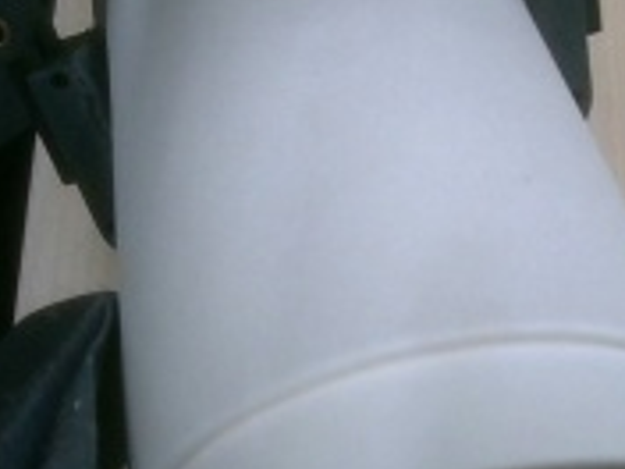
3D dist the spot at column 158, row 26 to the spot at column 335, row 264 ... 4.5 cm.
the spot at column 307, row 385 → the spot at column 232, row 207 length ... 2.1 cm.
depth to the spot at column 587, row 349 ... 6.2 cm.
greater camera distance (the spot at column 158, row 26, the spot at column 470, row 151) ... The spot at column 158, row 26.
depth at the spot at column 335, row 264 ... 6.7 cm.
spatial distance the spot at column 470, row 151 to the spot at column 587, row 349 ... 2.2 cm.
